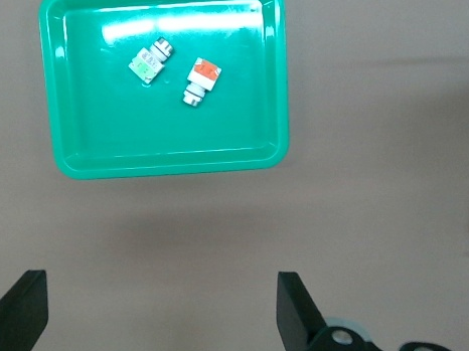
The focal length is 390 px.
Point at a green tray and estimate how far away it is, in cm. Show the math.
Location: (119, 126)
Opposite edges: (46, 85), (285, 70)
Size in pixels = √((285 - 46)² + (85 - 70)²) = 239 px
Actual size ≈ 32.9 cm
Depth = focal length × actual size / size in pixels = 390 × 32.9 / 239 = 53.7 cm
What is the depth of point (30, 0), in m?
0.549
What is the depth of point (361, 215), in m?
0.592
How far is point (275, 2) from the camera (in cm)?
52.3
